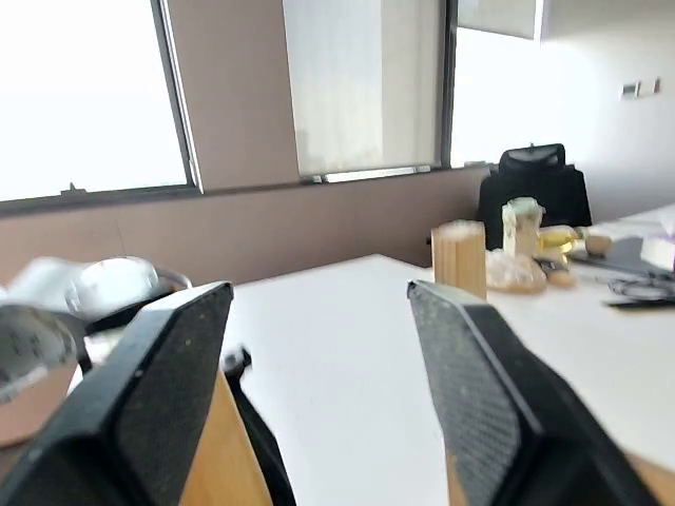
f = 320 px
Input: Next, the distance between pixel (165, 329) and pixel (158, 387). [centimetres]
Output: 1.2 centimetres
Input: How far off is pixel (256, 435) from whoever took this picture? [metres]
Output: 0.142 metres
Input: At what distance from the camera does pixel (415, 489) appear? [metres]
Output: 0.273 metres
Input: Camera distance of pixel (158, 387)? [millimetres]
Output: 64 millimetres
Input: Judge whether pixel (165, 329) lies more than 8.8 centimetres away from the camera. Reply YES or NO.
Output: NO
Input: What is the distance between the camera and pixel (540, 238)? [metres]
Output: 0.800 metres
